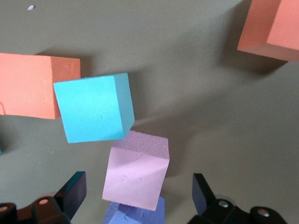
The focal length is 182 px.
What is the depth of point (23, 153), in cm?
25.6
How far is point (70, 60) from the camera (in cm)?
19.7
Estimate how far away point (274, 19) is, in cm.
14.5
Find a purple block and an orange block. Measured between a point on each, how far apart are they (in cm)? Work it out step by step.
Purple block: at (135, 213), depth ~ 21.0 cm
Orange block: at (272, 26), depth ~ 14.6 cm
Difference across the image ~ 22.1 cm
Depth difference = 21.0 - 14.6 = 6.4 cm
Straight-line distance = sqrt(difference across the image**2 + depth difference**2) = sqrt(22.1**2 + 6.4**2) = 23.0 cm
